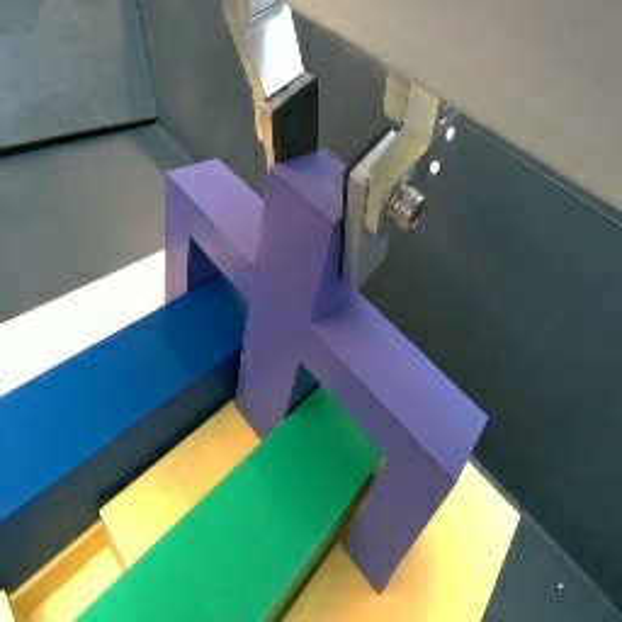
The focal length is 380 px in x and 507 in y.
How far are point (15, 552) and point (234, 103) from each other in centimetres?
32.6

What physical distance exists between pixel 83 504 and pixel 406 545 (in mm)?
125

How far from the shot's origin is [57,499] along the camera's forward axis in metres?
0.134

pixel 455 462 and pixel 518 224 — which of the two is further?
pixel 518 224

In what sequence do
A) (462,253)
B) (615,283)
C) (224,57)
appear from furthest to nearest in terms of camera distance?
(224,57) → (462,253) → (615,283)

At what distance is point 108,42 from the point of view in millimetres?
419

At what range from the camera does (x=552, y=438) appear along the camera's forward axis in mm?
242

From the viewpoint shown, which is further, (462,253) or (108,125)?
(108,125)

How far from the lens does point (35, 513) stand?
130mm

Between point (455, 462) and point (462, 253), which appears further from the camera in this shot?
point (462, 253)

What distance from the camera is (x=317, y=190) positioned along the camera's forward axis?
0.130m

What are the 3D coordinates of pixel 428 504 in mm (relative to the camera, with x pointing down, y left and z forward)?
(49, -42, 126)

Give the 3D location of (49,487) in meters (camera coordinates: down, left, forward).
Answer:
(0.046, 0.087, 0.129)

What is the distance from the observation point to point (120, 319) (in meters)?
0.208

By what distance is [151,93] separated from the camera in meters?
0.446

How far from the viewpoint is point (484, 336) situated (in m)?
0.261

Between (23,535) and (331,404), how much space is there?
120mm

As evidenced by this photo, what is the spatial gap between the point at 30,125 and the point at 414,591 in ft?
1.443

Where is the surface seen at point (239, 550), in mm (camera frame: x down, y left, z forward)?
(61, 22, 128)

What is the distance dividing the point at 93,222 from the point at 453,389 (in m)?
0.318

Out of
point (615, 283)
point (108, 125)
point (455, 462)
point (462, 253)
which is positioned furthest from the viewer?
point (108, 125)

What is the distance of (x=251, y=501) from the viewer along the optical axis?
0.454 ft

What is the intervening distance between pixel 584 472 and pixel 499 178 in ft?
0.486
